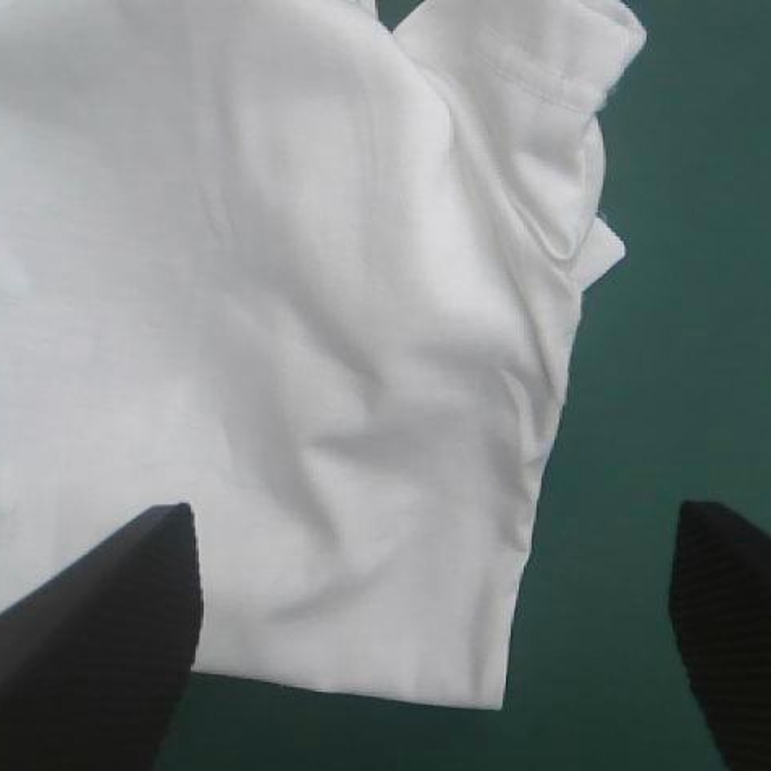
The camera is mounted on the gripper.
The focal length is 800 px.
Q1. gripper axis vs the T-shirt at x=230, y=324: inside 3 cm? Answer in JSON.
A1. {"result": false}

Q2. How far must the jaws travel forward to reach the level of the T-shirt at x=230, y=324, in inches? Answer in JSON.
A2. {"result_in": 5.8}

